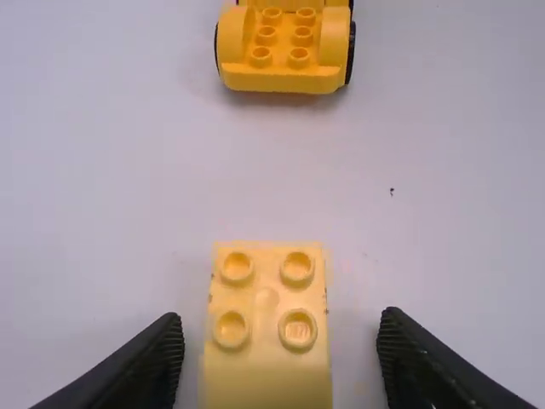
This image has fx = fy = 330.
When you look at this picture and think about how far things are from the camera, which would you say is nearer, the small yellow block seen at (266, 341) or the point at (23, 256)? The small yellow block seen at (266, 341), I think.
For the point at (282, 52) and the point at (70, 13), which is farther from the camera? The point at (70, 13).
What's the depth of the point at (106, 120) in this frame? Depth: 153 millimetres.
